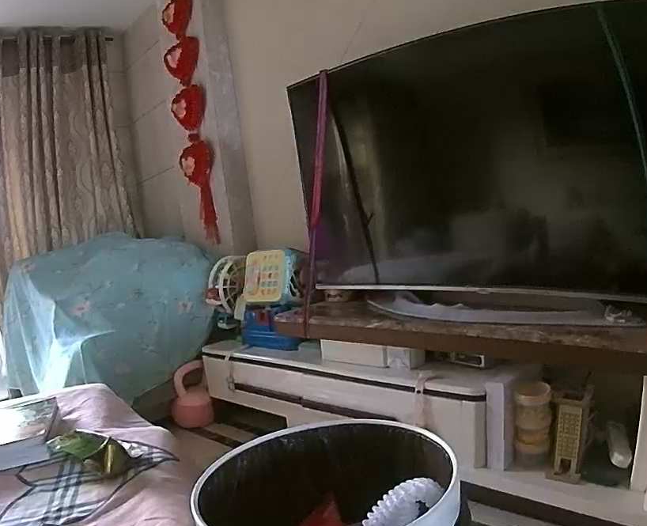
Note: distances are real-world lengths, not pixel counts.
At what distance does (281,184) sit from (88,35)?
1.768 metres

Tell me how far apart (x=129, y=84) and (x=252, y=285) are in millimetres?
1796

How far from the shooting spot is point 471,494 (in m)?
1.067

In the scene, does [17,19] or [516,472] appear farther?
[17,19]

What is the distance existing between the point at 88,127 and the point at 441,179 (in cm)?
212.7

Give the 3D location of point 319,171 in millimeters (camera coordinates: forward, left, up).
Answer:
(1453, 7, 278)

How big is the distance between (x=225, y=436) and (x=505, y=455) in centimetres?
105.2

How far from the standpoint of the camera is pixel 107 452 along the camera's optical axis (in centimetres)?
40.0

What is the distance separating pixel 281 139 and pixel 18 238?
1.488 metres

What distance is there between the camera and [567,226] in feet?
3.514

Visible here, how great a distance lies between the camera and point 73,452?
0.419 meters

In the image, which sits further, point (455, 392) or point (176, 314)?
point (176, 314)

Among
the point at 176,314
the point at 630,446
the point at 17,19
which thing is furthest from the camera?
the point at 17,19

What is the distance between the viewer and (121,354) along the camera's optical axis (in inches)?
64.81

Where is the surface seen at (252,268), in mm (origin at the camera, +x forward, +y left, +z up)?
(1763, 255, -18)

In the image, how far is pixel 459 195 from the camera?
126.8cm

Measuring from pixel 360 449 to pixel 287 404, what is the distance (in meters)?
1.120

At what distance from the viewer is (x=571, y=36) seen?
977 millimetres

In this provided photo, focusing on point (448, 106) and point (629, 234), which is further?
point (448, 106)

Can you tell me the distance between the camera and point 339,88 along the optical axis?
1.469 metres

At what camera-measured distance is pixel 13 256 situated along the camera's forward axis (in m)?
2.172

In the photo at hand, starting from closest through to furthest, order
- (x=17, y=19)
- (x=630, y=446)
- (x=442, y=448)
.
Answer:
(x=442, y=448), (x=630, y=446), (x=17, y=19)

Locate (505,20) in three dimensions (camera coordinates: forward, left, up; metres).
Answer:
(1.084, -0.467, 0.648)
